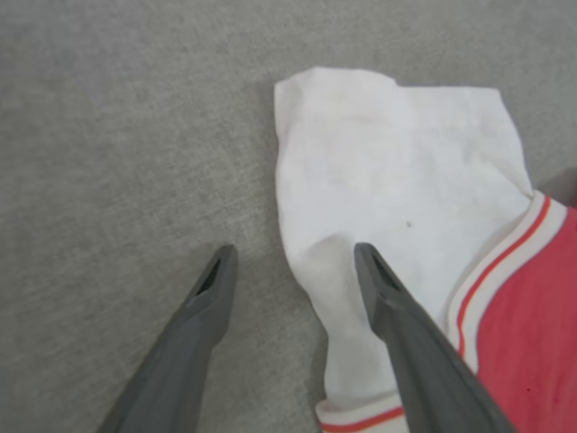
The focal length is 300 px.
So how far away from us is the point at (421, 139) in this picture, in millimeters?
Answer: 167 mm
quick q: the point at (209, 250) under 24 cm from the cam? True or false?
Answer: true
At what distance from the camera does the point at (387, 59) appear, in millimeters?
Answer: 184 mm
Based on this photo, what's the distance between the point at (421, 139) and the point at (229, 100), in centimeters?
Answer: 11.0 cm
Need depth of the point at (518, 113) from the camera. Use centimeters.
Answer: 21.0 cm
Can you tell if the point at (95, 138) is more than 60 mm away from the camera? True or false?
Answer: true
